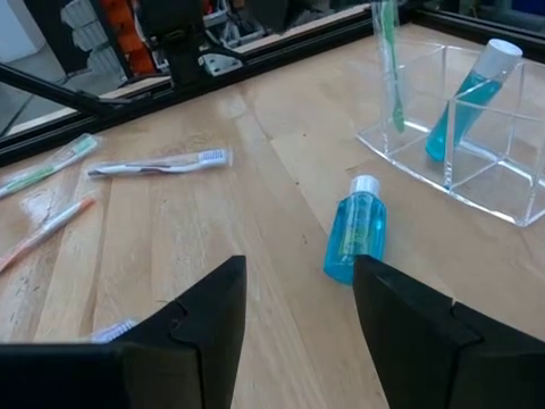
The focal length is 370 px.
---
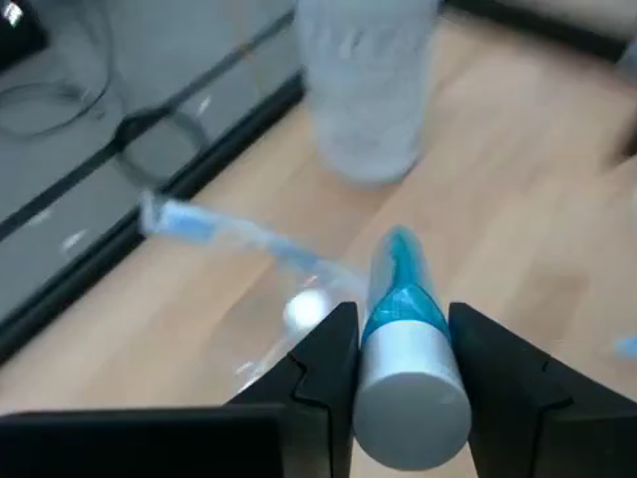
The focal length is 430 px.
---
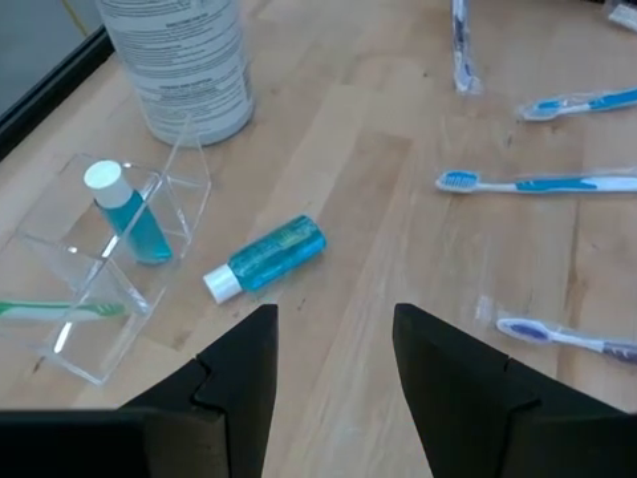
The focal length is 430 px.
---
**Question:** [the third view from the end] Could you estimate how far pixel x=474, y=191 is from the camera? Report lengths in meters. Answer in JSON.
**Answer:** {"value_m": 0.278}

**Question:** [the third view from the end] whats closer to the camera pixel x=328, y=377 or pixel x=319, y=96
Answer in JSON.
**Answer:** {"value": "pixel x=328, y=377"}

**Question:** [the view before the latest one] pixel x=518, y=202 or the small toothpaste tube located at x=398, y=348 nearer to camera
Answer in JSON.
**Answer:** {"value": "small toothpaste tube located at x=398, y=348"}

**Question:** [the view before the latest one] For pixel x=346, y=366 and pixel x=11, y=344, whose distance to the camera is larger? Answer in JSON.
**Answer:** {"value": "pixel x=11, y=344"}

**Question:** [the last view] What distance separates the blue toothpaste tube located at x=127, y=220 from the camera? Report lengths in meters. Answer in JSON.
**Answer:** {"value_m": 0.266}

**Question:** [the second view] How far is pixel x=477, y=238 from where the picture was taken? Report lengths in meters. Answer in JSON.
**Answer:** {"value_m": 0.369}

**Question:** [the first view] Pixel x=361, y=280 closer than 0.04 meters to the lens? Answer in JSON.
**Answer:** {"value": false}

